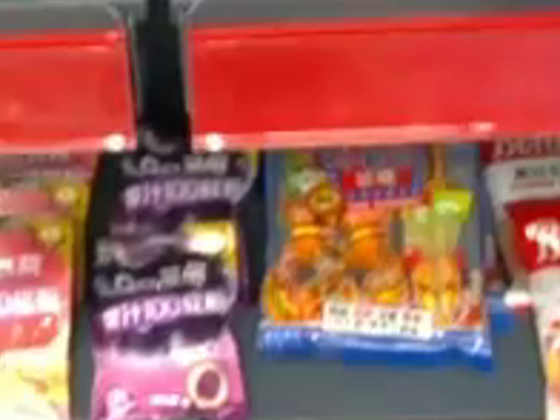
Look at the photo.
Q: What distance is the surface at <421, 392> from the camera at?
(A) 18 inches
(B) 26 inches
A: (B)
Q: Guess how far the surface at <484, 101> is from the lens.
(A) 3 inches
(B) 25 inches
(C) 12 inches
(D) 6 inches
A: (C)
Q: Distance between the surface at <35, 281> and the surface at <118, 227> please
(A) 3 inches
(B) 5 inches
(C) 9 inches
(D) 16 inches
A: (A)
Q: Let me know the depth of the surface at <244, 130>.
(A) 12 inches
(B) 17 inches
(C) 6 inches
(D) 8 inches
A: (A)
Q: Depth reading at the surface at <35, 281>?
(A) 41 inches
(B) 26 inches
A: (B)
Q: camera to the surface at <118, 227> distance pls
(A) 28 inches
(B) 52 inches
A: (A)
